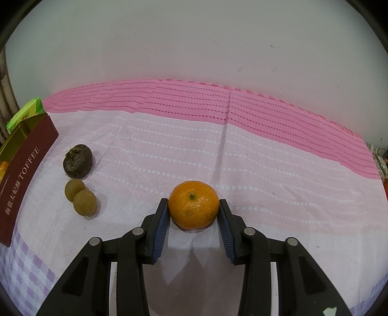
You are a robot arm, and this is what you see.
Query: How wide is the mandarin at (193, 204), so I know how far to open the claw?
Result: 4 cm
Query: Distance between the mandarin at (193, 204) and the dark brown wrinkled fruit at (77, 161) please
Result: 13 cm
